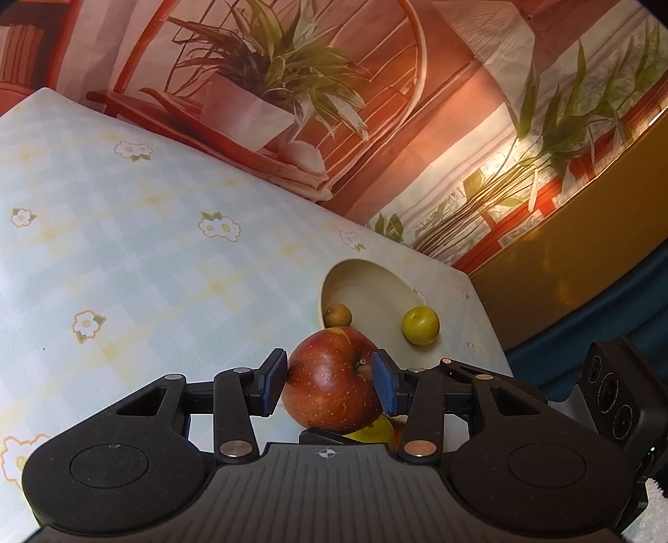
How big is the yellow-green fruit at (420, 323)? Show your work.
Real size ≈ 4.6 cm
Opposite edges: (420, 306), (420, 345)
Apparent size = 345 - 306 = 39 px
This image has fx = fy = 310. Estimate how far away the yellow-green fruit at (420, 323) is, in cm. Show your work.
Depth = focal length * real size / apparent size = 310 * 4.6 / 39 = 36.6 cm
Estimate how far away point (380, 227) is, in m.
0.662
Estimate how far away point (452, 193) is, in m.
0.596
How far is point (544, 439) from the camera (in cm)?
5.2
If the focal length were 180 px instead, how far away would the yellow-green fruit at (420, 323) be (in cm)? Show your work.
Depth = focal length * real size / apparent size = 180 * 4.6 / 39 = 21.2 cm
